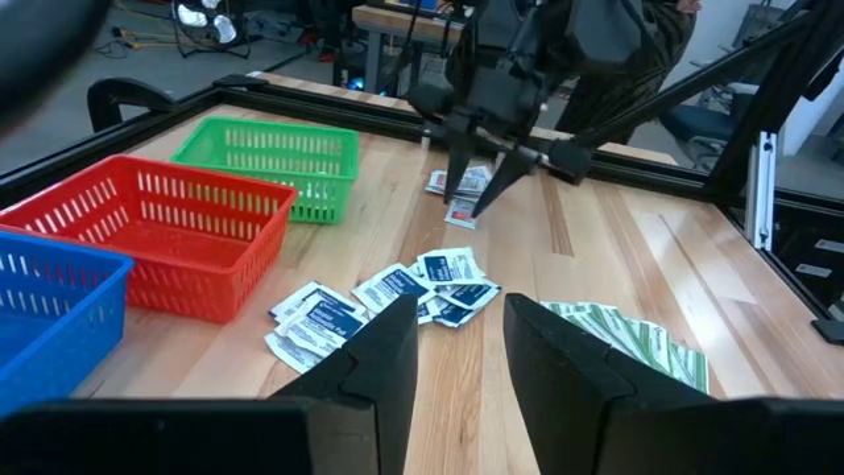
Prompt: Moving the green basket seen at column 294, row 156 the greatest distance sideways to touch a side border, which border, right or left, would it touch? Return JSON.
Response: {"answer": "right"}

Prompt: For a person standing where the camera is and facing the same way, which hand, left or right, is farther from the green basket seen at column 294, row 156? Return JSON.
Response: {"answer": "right"}

